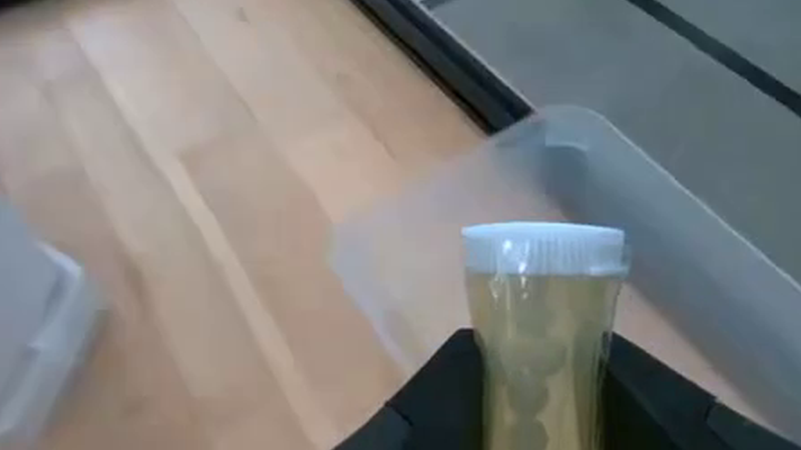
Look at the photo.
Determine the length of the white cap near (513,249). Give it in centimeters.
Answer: 3 cm
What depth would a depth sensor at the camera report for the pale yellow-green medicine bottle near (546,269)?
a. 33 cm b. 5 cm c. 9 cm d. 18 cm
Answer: c
